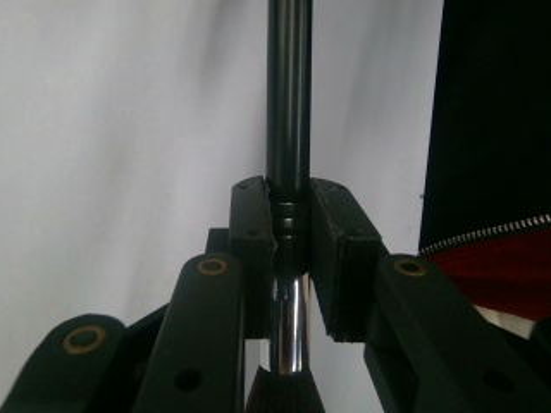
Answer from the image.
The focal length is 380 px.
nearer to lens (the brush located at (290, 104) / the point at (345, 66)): the brush located at (290, 104)
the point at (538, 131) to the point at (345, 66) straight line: 10.6 centimeters
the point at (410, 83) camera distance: 21.4 centimeters
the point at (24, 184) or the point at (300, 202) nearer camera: the point at (300, 202)
